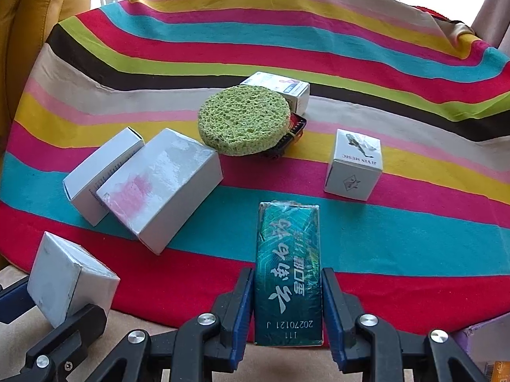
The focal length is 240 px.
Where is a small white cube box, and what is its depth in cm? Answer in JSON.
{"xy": [354, 164], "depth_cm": 17.2}
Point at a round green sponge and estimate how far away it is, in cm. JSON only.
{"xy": [245, 121], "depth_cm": 17.9}
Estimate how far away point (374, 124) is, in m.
0.272
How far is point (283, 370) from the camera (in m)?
0.125
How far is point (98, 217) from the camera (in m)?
0.166
